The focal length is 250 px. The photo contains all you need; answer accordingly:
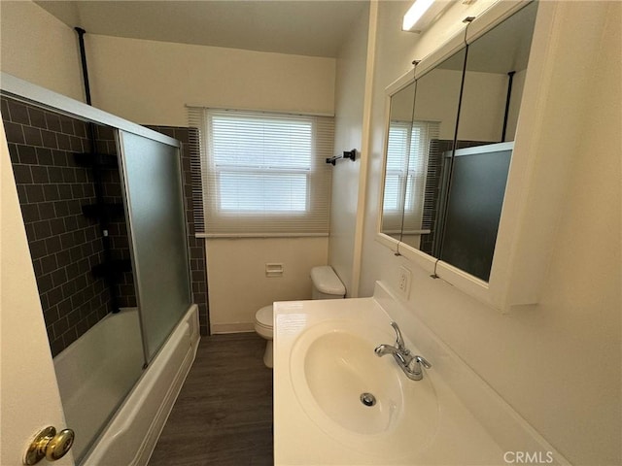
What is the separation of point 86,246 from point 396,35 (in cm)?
236

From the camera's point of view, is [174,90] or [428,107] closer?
[428,107]

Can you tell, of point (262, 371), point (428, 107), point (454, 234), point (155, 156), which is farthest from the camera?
point (262, 371)

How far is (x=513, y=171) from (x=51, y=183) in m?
2.28

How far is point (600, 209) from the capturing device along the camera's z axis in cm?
45

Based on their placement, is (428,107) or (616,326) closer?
(616,326)

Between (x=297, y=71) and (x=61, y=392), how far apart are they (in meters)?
2.69

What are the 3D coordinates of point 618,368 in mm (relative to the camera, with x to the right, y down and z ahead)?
(512, 226, 418)

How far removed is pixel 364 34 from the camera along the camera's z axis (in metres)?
1.47

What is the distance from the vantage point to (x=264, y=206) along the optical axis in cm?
222

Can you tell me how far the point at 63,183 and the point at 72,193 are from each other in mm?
90

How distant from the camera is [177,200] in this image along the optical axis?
202 centimetres

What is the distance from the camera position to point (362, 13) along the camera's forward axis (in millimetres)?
1522

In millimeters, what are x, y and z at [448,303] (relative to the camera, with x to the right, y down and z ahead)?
(449, 230, 821)

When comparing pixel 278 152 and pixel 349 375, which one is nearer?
pixel 349 375

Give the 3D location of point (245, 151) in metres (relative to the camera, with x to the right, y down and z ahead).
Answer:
(-0.55, -0.68, 2.10)

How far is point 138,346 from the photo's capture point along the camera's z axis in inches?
66.2

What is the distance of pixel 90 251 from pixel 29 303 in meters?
1.76

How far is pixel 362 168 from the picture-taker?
1481 millimetres

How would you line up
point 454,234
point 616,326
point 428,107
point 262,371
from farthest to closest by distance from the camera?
point 262,371 → point 428,107 → point 454,234 → point 616,326

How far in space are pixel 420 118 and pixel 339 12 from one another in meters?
1.14

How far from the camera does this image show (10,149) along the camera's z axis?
1325 mm

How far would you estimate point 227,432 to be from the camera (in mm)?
1485
